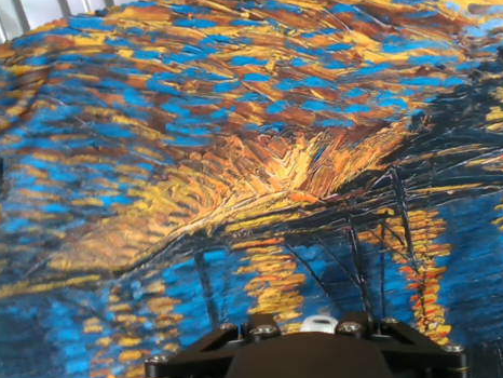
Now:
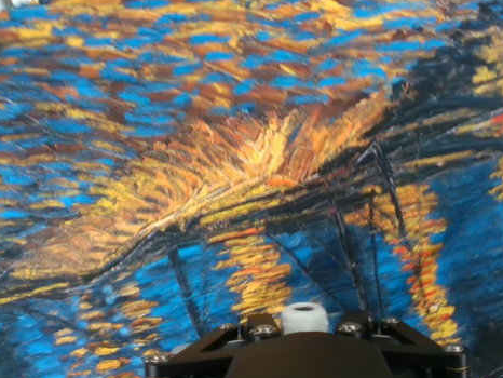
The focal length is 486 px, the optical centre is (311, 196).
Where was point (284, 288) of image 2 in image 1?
[297, 296]
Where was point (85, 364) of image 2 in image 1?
[109, 353]
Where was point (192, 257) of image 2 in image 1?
[216, 261]
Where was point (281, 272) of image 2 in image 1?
[295, 281]
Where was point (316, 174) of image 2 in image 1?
[336, 193]
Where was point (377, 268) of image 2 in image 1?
[384, 284]
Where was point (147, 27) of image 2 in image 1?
[192, 45]
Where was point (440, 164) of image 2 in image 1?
[450, 193]
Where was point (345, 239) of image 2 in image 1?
[357, 255]
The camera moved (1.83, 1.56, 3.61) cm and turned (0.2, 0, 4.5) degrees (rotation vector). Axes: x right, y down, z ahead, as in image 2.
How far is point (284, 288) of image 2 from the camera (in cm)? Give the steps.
Match in image 1: (297, 296)
Lens distortion: small
With the camera's turn undone = (297, 296) rotated by (-0.2, 0, -4.5) degrees = (305, 299)
Shift in x = 305 − 284 = 21 px
Pixels from centre = 305 − 311 = -6 px
Depth = (focal length × move right − pixels from centre × move ahead) ÷ shift = (486 × 1.83 − (-6) × 3.61) ÷ 21 = (889.38 − (-21.66)) ÷ 21 = 911.04 ÷ 21 = 43.4 cm
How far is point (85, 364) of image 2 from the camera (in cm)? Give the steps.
Match in image 1: (109, 353)
Lens distortion: small
With the camera's turn undone = (109, 353) rotated by (-0.2, 0, -4.5) degrees = (122, 370)
Shift in x = 122 − 85 = 37 px
Pixels from centre = 122 − 311 = -189 px
Depth = (focal length × move right − pixels from centre × move ahead) ÷ shift = (486 × 1.83 − (-189) × 3.61) ÷ 37 = (889.38 − (-682.29)) ÷ 37 = 1571.67 ÷ 37 = 42.5 cm
